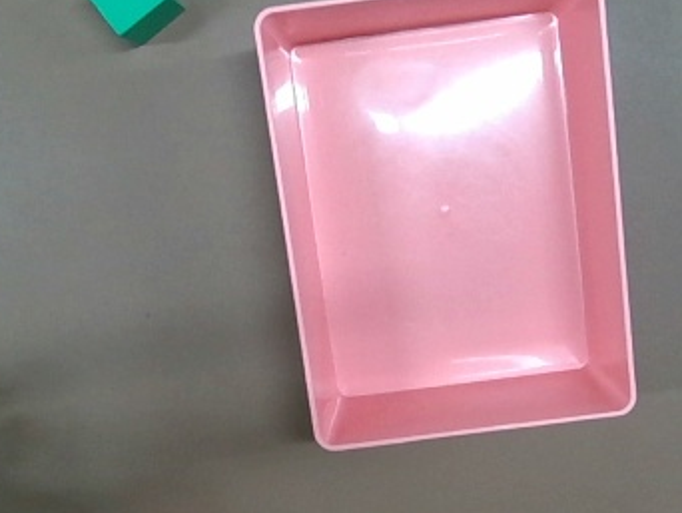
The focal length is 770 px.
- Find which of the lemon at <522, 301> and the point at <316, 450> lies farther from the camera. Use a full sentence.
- I can't see the lemon here.
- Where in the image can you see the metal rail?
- I can't tell, because I don't see any metal rail.
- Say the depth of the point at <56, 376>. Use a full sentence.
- The point at <56, 376> appears at a camera distance of 69 cm.
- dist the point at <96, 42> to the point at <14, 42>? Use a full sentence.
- The straight-line distance between the point at <96, 42> and the point at <14, 42> is 7 cm.
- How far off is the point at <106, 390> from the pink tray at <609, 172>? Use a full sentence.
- The real-world distance between the pink tray at <609, 172> and the point at <106, 390> is approximately 46 cm.
